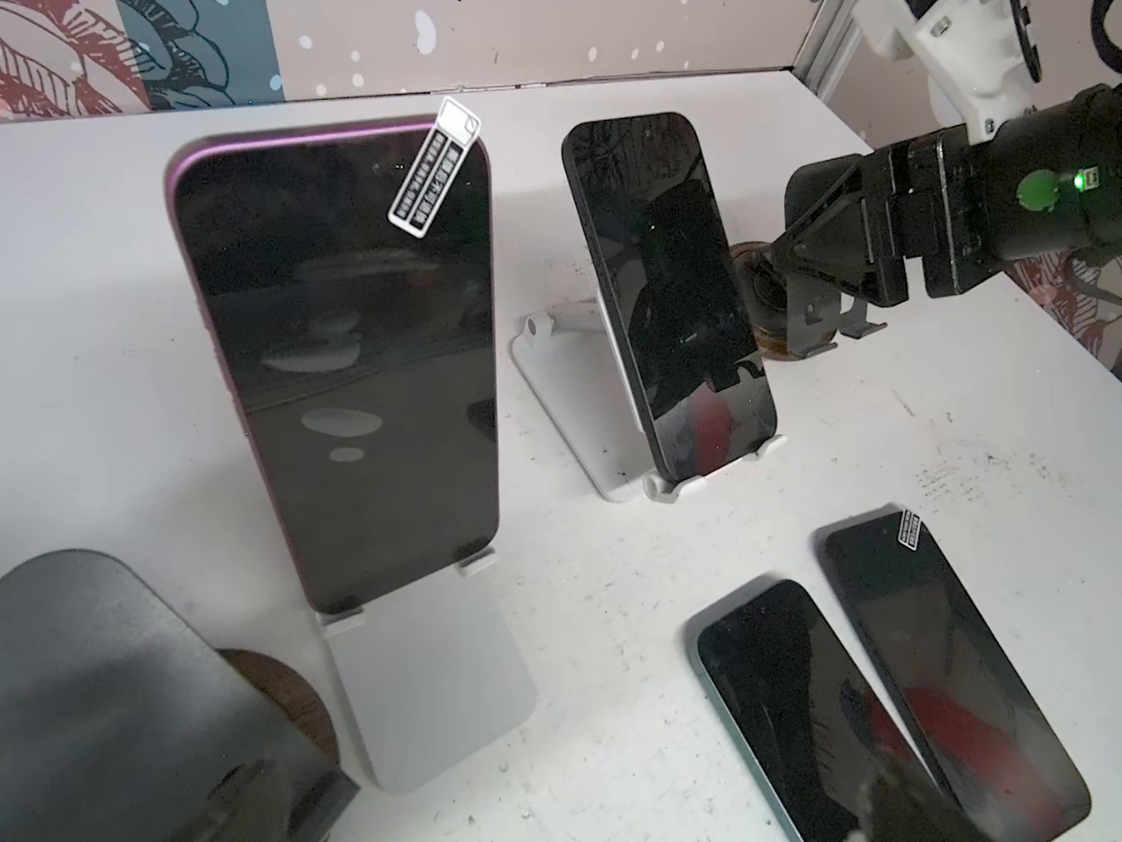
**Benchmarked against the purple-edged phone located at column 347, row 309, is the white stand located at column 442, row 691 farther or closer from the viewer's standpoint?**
farther

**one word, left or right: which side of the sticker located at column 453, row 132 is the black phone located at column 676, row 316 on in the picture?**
right

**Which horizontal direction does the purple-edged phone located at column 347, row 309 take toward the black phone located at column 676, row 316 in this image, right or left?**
right

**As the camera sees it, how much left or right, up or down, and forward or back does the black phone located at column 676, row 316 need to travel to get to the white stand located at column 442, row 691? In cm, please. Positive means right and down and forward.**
-9.7, 14.3, -3.0

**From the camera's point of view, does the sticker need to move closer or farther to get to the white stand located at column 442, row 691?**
farther

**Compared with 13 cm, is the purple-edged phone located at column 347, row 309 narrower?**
yes

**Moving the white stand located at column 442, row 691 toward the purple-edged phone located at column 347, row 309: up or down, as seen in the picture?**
up

